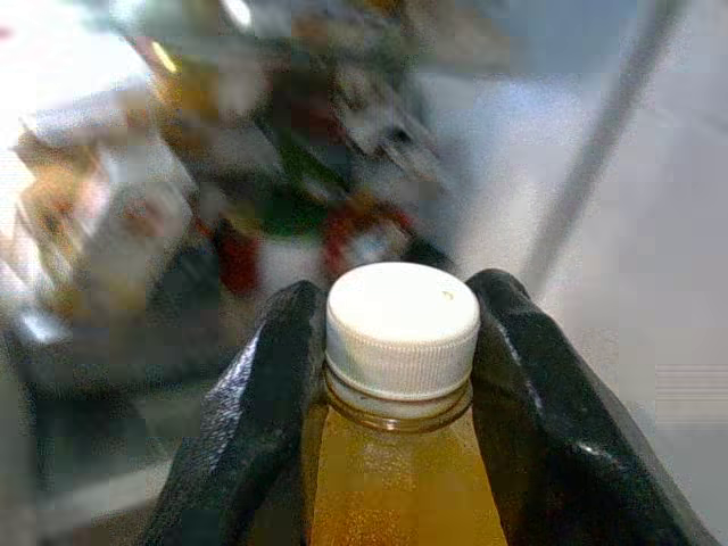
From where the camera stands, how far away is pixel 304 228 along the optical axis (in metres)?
0.512

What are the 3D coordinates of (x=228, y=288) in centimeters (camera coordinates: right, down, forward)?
(-14.1, 2.3, 48.8)

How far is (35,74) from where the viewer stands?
339 millimetres

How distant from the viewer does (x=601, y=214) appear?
0.408 m

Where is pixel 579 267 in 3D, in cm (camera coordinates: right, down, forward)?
(20.4, 0.2, 43.1)

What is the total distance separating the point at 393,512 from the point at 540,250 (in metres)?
0.427

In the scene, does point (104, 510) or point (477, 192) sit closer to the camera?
point (104, 510)

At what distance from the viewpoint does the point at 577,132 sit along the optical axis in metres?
0.421

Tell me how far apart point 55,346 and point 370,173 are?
0.359 meters

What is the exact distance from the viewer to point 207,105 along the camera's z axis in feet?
1.517

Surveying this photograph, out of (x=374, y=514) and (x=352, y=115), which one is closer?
(x=374, y=514)

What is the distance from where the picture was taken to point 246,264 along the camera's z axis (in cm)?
48.8

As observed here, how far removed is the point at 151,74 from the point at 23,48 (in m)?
0.087

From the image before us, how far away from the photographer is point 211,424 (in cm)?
6.1

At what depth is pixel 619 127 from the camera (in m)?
0.386

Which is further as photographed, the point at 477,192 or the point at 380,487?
the point at 477,192

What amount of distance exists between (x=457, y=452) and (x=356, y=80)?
531mm

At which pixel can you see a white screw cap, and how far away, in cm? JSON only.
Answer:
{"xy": [400, 324], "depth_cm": 7.4}
